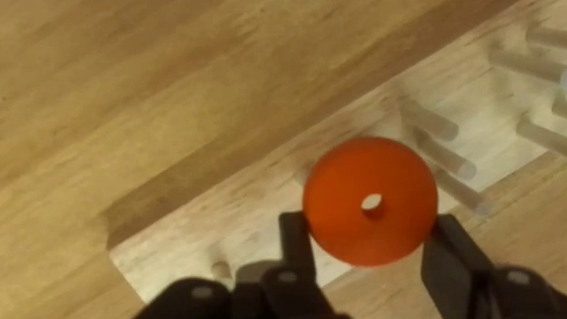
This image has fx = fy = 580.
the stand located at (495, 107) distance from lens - 0.195 meters
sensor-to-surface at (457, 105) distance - 0.191 meters
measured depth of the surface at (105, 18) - 0.170 meters
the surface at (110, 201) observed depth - 0.187 meters
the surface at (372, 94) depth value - 0.183 meters
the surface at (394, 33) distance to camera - 0.191 meters
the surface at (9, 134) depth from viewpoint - 0.173 meters
